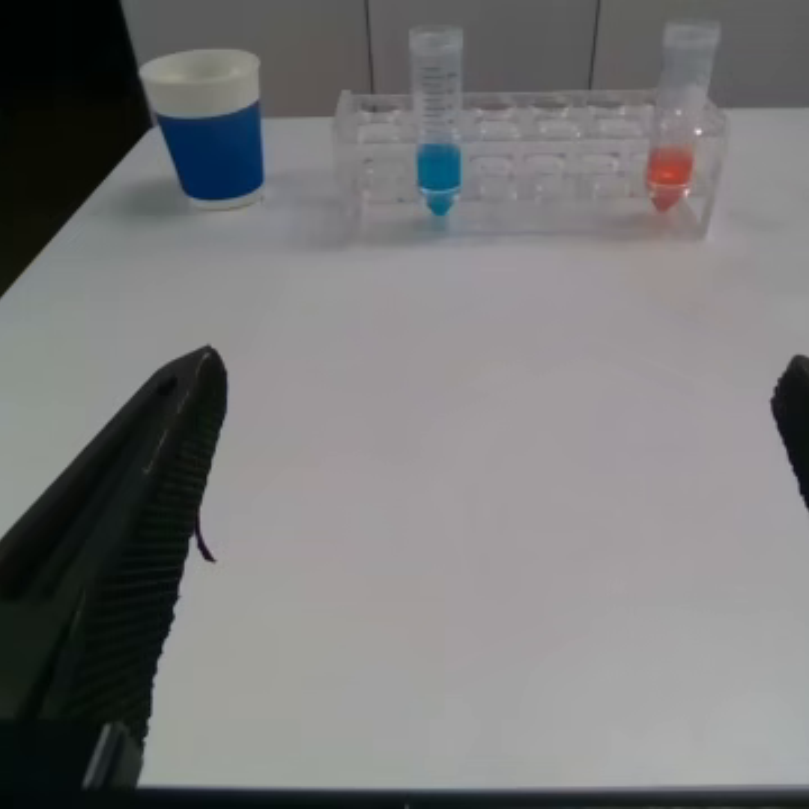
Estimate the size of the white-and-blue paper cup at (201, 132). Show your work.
Actual span: about 10.8 cm
Endpoints: (199, 50), (203, 207)
Apparent span = sqrt((203 - 199)^2 + (207 - 50)^2) = 157 px
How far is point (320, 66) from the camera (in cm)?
127.7
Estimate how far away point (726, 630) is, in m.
0.254
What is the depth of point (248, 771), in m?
0.221
